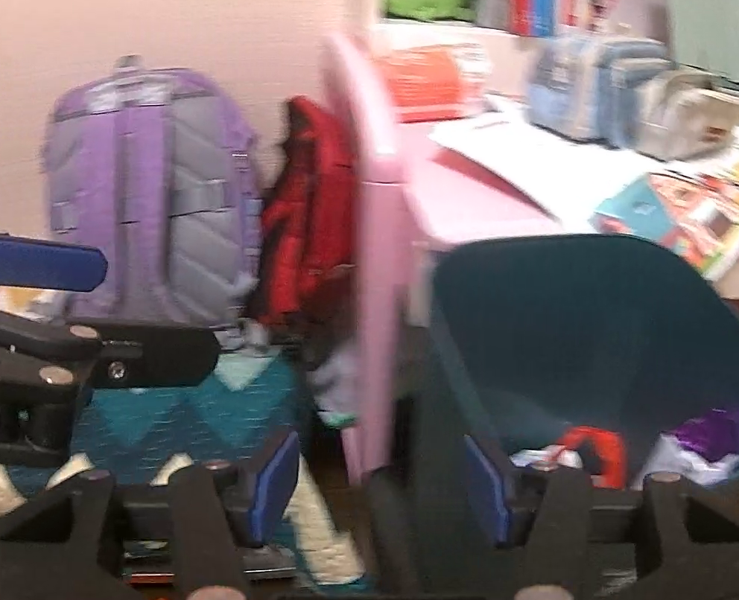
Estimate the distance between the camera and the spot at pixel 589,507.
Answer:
7.9 centimetres
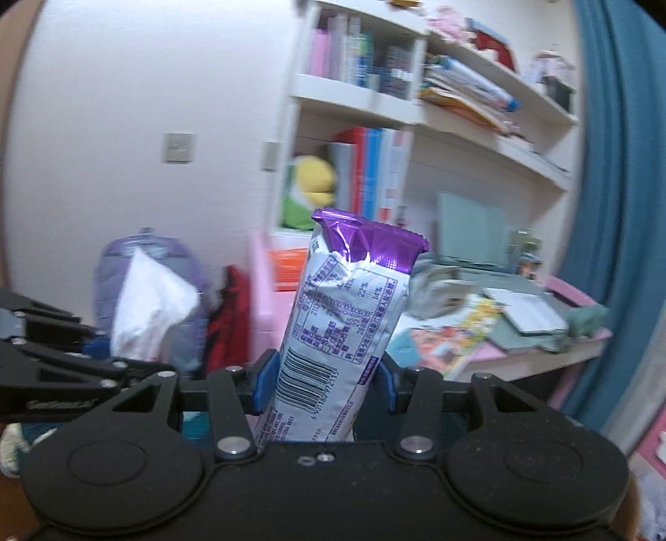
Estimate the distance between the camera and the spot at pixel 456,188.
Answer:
94.0 centimetres
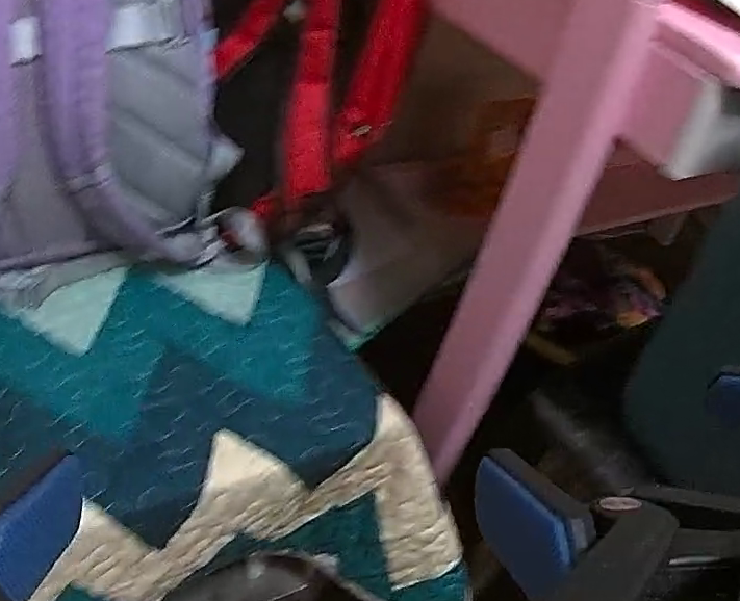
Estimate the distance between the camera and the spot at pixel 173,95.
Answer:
65.6 centimetres
